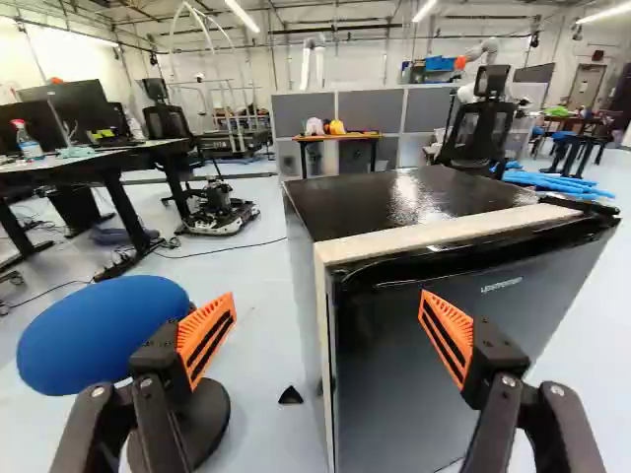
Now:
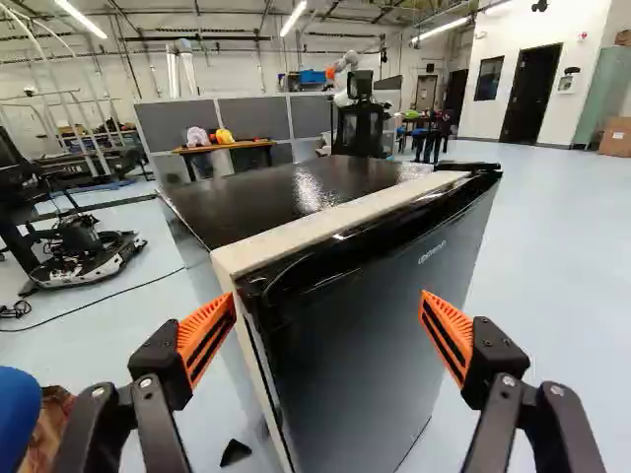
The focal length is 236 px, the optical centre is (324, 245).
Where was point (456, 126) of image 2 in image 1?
[622, 132]
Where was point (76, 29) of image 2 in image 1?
[236, 23]
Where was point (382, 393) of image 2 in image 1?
[424, 395]
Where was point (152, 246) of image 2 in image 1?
[263, 216]
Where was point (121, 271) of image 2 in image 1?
[240, 231]
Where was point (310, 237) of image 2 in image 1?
[389, 248]
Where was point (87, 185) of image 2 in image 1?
[228, 158]
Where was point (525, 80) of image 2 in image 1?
out of view
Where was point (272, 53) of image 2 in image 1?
[401, 40]
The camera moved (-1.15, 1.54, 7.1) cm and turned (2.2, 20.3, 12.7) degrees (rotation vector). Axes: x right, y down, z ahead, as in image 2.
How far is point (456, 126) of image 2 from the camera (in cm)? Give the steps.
Match in image 1: (622, 132)
Lens distortion: too large to triangulate
Depth ~ 701.7 cm
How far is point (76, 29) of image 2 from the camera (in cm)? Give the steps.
Match in image 1: (236, 23)
Lens distortion: too large to triangulate
Depth ~ 385.0 cm
